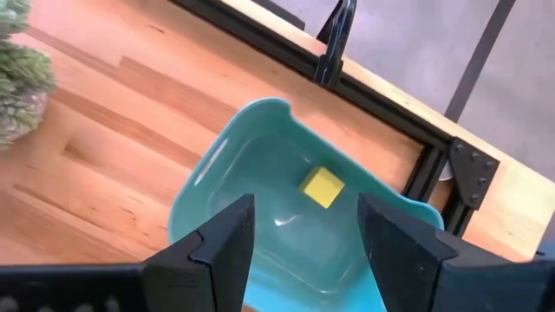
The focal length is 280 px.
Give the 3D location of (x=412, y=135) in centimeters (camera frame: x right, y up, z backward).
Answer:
(14.6, 2.4, -31.9)

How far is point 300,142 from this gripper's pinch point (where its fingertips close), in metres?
0.18

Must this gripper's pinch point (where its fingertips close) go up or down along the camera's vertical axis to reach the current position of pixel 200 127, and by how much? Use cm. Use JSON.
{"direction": "up", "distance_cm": 4.8}

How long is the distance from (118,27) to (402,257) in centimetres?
32.6

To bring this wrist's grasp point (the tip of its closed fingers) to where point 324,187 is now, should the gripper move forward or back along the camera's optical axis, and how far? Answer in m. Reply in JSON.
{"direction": "forward", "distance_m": 0.161}

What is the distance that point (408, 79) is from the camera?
3.994 ft

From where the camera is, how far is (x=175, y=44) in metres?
0.29

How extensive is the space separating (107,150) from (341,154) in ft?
0.75

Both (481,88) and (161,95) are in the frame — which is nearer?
(161,95)

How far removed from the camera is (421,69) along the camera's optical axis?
4.024ft

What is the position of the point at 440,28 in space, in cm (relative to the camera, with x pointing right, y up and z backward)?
(70.2, 57.2, -124.6)

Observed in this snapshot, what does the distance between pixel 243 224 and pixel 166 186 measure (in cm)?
22.8

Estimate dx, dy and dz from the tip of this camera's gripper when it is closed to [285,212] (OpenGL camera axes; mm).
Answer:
(-8, -42, -191)

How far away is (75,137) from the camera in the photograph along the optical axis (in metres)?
0.27

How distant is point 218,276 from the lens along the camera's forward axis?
0.06 metres

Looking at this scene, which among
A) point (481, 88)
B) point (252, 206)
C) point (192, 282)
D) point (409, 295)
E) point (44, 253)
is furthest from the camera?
point (481, 88)

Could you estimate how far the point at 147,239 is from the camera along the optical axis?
28.2cm

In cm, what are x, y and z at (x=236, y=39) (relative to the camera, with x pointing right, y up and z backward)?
(-4.9, 12.3, -29.4)

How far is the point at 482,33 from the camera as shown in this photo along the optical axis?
1.27 metres

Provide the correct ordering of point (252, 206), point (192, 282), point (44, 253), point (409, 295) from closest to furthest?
point (192, 282), point (409, 295), point (252, 206), point (44, 253)

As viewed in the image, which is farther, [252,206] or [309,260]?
[309,260]

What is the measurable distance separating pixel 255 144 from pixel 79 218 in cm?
18.8

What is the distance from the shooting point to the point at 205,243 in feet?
0.22

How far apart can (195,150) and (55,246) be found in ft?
0.53

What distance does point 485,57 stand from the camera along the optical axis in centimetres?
127.3

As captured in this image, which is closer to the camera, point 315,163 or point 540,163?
point 315,163

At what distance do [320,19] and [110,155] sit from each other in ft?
3.62
